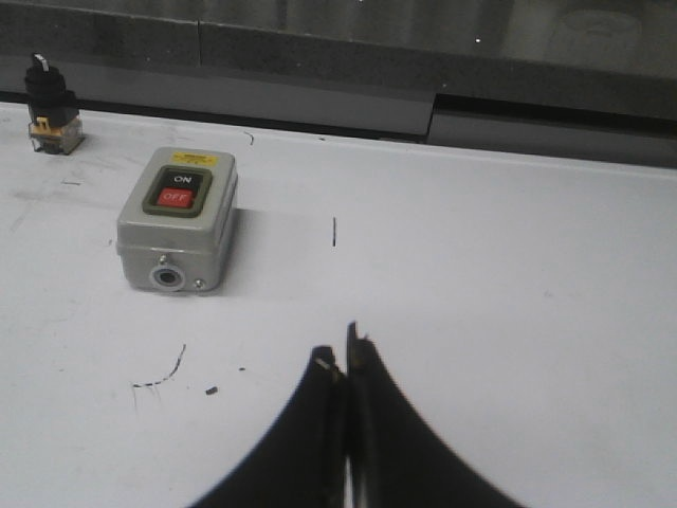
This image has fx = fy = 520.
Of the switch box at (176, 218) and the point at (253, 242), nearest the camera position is the switch box at (176, 218).
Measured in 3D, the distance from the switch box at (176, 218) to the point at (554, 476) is 24cm.
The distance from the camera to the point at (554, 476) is 25cm.
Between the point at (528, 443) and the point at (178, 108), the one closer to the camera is the point at (528, 443).
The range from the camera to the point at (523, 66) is 47cm.
